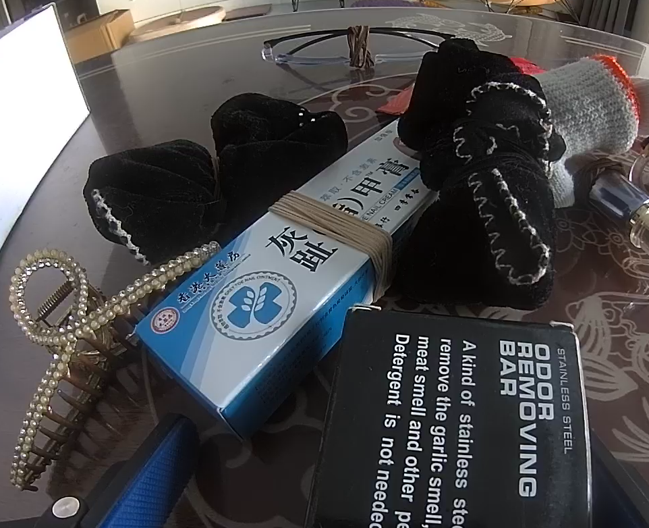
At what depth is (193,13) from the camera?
7.310ft

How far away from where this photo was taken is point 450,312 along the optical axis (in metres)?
0.13

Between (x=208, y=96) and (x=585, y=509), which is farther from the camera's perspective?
(x=208, y=96)

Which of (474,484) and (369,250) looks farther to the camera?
(369,250)

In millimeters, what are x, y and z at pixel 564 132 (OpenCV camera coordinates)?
(91, -54, 137)

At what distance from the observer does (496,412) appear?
0.08 m

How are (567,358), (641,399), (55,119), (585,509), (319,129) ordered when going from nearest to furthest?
(585,509) < (567,358) < (641,399) < (319,129) < (55,119)

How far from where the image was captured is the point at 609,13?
5.550 feet

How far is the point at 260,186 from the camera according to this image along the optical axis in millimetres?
143

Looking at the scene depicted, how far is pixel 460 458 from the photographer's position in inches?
2.86

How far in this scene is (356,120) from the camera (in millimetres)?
222

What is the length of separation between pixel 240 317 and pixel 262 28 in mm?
364

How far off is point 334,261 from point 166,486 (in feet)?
0.26

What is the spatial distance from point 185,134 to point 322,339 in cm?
17.5

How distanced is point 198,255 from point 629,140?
0.571ft

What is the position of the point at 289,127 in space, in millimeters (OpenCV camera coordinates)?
(-15, -55, 161)

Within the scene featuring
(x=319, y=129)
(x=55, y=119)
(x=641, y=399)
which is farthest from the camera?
(x=55, y=119)

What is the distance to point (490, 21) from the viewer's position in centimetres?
35.9

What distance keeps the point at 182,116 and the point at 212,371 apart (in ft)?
0.68

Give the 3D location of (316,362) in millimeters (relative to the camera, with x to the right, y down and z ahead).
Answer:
(-3, 29, 122)

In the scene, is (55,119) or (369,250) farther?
(55,119)

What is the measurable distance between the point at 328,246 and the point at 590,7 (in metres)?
2.80

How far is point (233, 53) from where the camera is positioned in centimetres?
32.3
